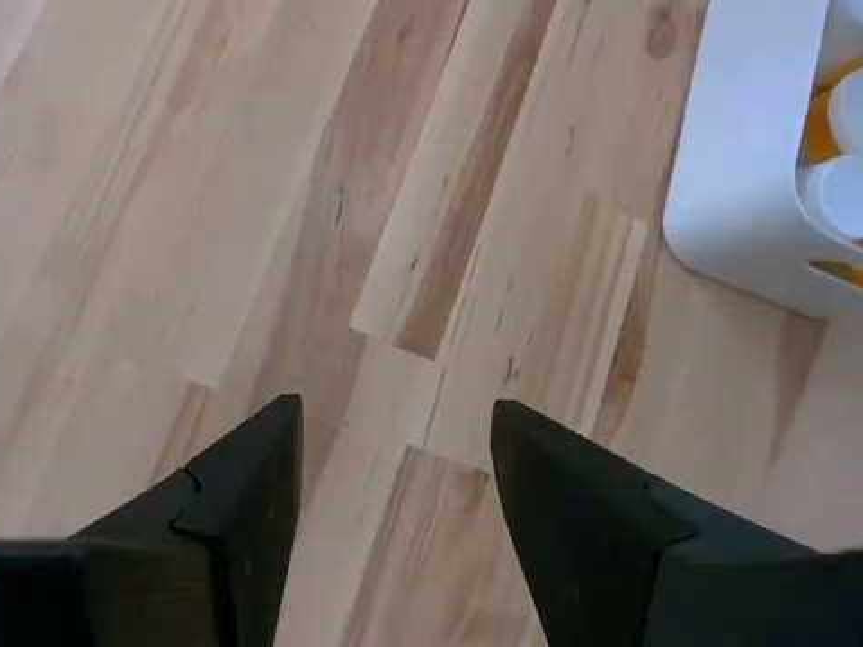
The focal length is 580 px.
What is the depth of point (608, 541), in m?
0.07
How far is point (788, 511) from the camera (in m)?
0.30
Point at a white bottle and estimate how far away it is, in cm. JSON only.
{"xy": [842, 186], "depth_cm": 24.4}
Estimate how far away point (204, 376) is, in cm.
25.3
